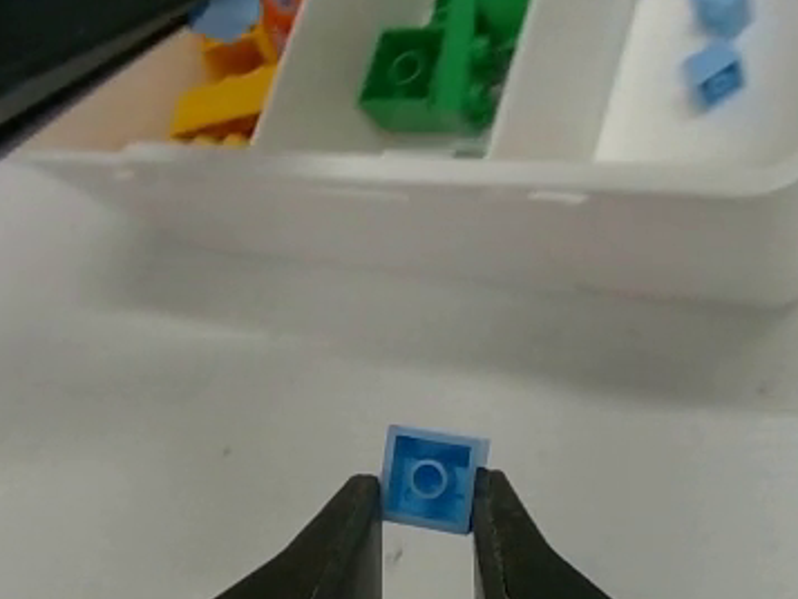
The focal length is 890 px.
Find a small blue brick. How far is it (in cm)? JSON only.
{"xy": [428, 472], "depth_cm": 15.0}
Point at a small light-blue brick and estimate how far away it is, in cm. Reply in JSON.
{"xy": [716, 70], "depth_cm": 27.2}
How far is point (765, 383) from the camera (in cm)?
25.4
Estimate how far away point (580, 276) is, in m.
0.270
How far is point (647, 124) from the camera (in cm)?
29.1
